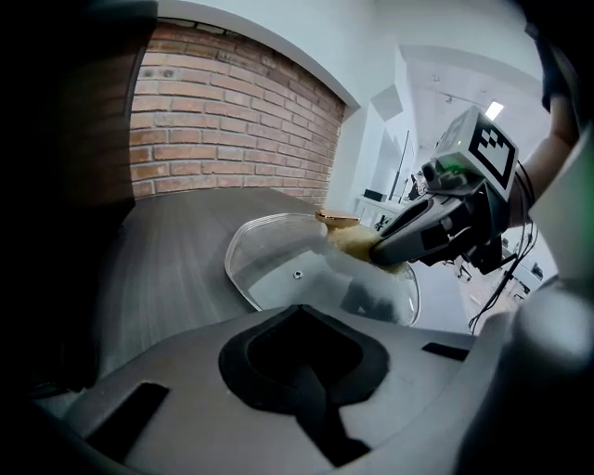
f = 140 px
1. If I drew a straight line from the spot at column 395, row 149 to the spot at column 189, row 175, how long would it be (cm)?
about 235.7 cm
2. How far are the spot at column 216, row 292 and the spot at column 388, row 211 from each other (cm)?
about 110.0 cm
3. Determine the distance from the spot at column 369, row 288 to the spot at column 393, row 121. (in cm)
about 202.7 cm
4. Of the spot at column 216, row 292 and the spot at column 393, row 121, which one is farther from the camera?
the spot at column 393, row 121
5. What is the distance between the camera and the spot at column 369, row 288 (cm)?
about 15.9 cm
